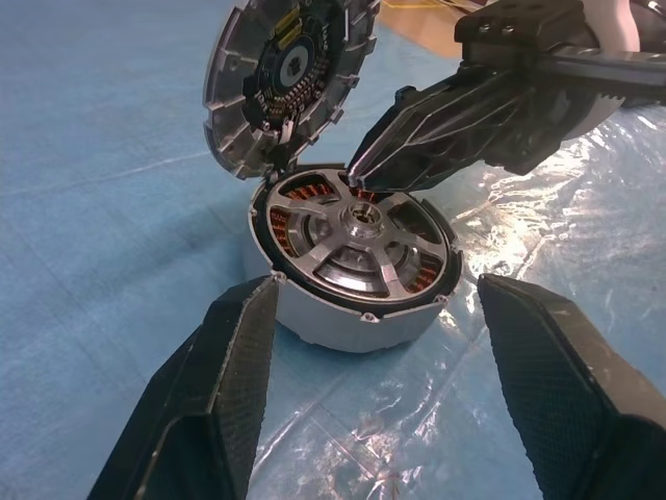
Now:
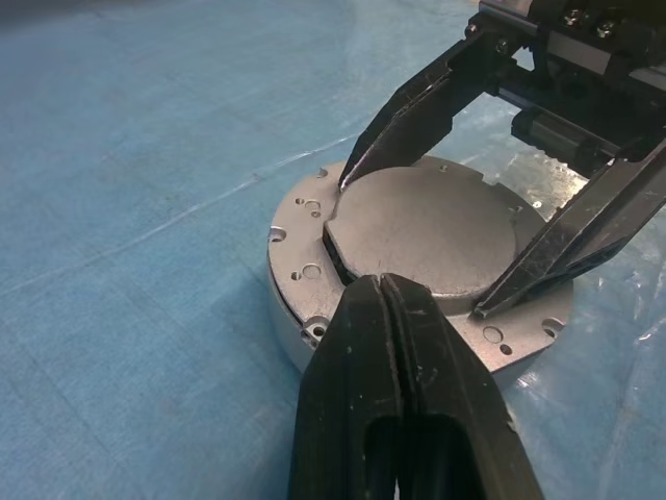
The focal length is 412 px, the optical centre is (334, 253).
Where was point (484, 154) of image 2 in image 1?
hidden
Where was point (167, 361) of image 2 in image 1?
[137, 261]
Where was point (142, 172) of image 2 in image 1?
[126, 126]
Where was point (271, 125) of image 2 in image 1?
hidden
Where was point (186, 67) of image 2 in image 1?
[172, 51]
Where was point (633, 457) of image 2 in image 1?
[471, 368]
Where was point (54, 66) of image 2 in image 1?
[50, 25]
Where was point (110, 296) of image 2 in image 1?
[94, 210]
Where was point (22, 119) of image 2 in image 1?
[18, 64]
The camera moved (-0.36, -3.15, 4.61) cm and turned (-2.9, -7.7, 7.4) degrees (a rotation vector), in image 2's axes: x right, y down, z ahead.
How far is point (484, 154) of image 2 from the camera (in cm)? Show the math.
Same point in image 1: hidden, so can't triangulate
Estimated depth ≈ 23.2 cm
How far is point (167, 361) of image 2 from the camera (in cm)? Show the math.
Same point in image 1: (137, 261)
Lens distortion: small
With the camera's turn undone = (137, 261) rotated by (2.9, 7.7, -7.4) degrees = (203, 261)
Parallax in y = 261 − 361 = -100 px
Pixels from centre = 261 − 253 = 8 px
Depth = (focal length × move down − pixels from centre × move ahead) ÷ parallax = (412 × (-3.15) − 8 × 4.61) ÷ (-100) = (-1297.8 − 36.88) ÷ (-100) = -1334.68 ÷ (-100) = 13.3 cm
